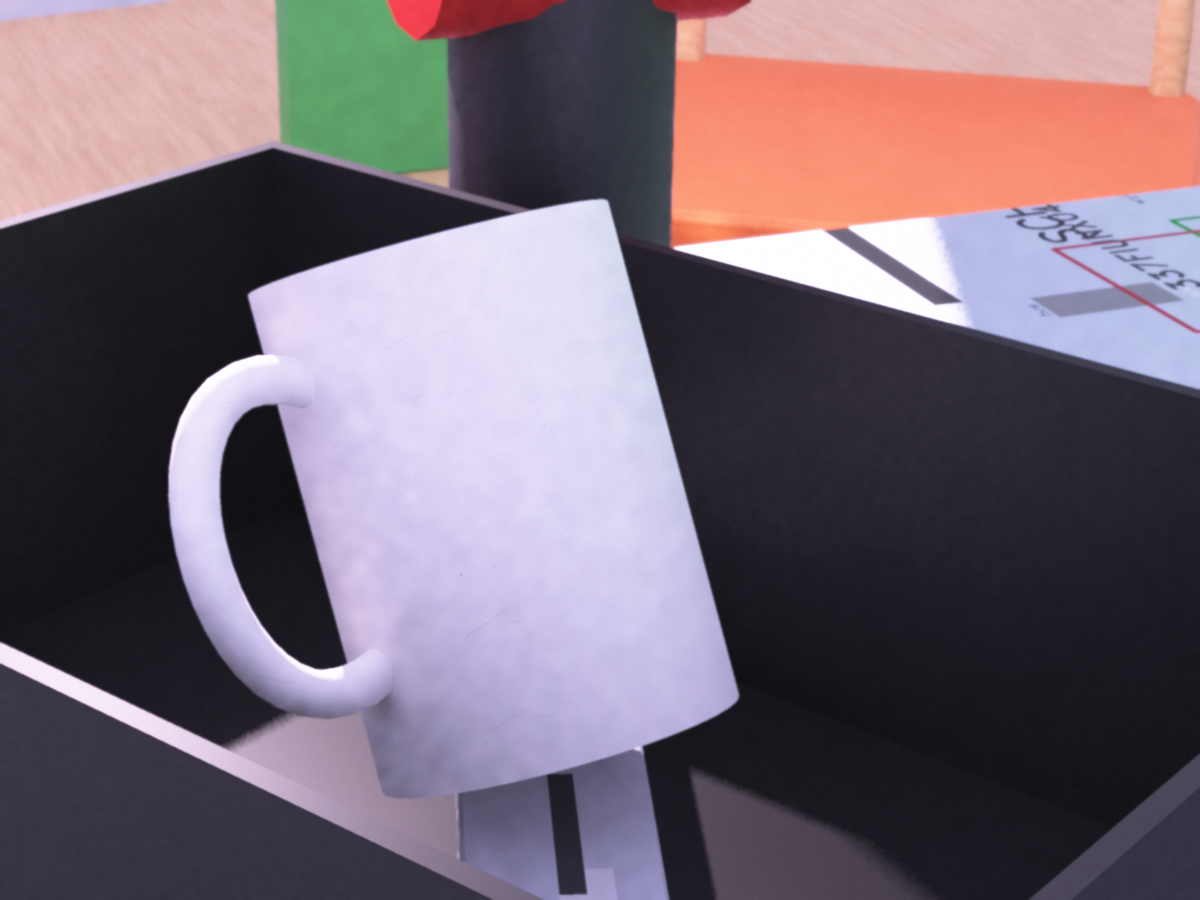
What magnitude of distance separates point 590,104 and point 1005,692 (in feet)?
0.73

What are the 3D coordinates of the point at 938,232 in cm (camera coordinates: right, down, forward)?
(14.3, -9.2, 105.5)

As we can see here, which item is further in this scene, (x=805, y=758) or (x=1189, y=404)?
(x=805, y=758)

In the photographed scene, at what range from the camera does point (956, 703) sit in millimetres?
636

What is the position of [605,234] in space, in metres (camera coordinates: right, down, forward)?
(0.001, -0.045, 0.523)

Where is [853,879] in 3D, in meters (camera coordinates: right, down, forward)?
(0.060, 0.102, 0.594)

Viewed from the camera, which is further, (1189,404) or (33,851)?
(1189,404)

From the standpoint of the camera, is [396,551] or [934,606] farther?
[934,606]

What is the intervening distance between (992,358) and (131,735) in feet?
0.84

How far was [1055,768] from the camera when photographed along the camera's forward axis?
623mm

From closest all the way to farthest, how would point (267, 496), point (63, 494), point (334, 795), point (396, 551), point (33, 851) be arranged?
point (33, 851) → point (396, 551) → point (334, 795) → point (63, 494) → point (267, 496)

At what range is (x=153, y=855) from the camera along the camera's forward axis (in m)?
0.43

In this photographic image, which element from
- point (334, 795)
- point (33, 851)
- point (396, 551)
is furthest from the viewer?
point (334, 795)

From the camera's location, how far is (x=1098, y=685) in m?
0.61

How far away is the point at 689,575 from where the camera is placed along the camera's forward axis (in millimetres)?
522

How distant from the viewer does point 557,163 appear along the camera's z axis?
74.2 cm

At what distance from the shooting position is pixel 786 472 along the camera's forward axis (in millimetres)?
649

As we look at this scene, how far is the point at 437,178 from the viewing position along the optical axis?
10.660ft

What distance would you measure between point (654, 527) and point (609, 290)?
5.0 cm

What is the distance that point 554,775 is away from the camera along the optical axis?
562 millimetres

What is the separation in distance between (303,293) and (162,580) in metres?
0.25

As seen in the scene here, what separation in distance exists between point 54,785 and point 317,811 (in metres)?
0.07

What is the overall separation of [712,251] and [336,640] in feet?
1.23
